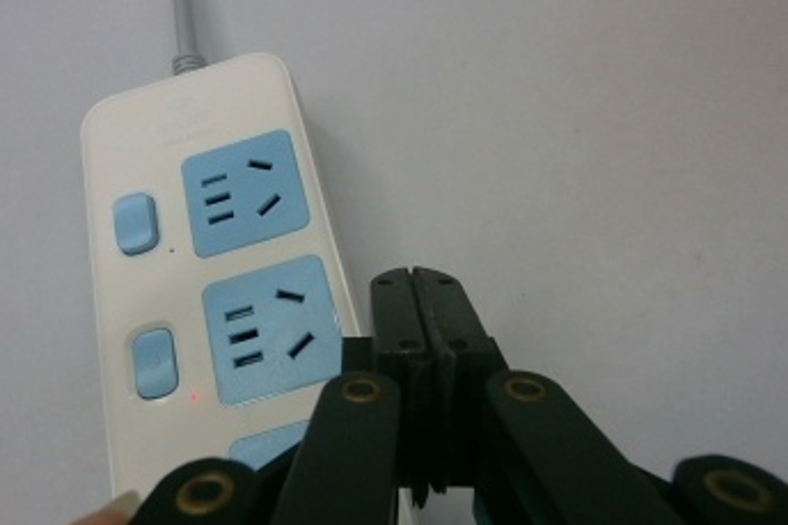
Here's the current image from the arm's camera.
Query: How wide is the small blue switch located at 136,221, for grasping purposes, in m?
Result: 0.014 m.
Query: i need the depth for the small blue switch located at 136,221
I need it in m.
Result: 0.148 m.
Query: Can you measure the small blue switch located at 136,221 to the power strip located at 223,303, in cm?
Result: 3.9 cm.
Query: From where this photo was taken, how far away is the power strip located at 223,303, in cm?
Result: 13.7 cm.
